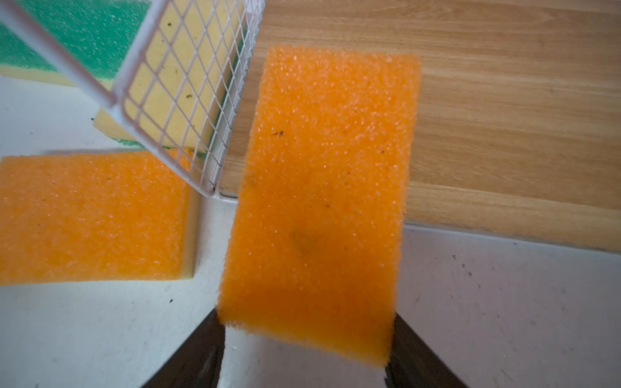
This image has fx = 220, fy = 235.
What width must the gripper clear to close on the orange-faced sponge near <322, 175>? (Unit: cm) 6.8 cm
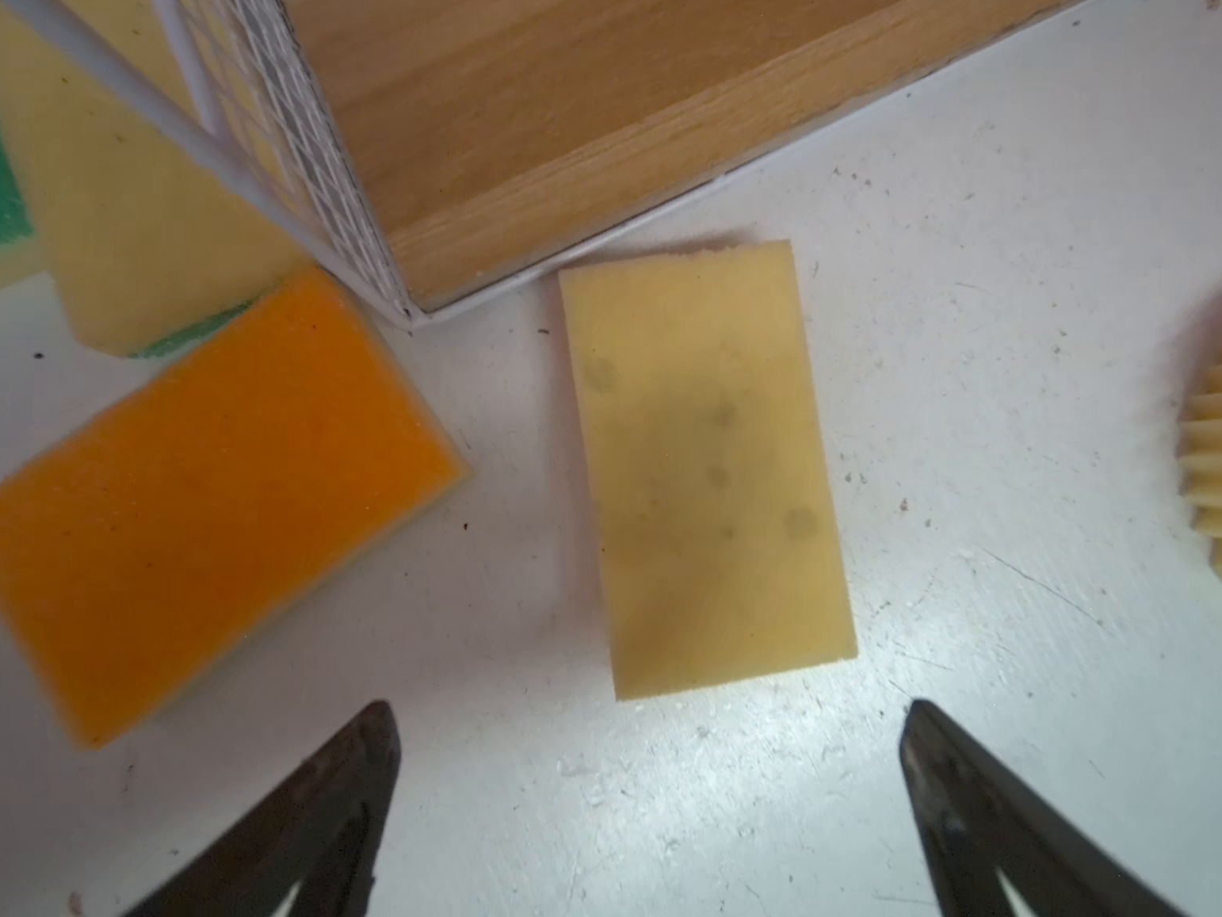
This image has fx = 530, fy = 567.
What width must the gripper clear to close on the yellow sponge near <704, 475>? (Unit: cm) 7.0 cm
